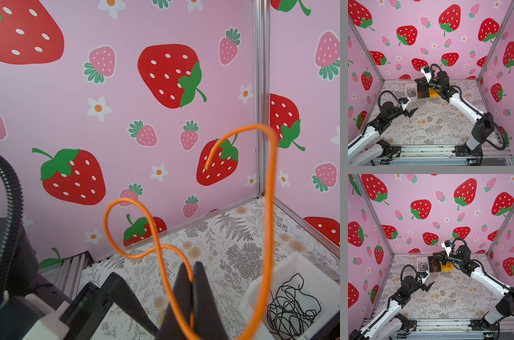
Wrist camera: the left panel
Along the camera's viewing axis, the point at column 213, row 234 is 0.641 meters out.
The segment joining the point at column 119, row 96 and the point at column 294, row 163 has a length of 0.583 meters.
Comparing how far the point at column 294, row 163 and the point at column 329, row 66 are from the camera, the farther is the point at column 294, row 163.
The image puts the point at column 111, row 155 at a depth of 0.617 meters.
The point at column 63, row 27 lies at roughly 0.481 meters from the camera.
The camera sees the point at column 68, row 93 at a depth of 0.534 meters.
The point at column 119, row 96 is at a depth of 0.558 meters.
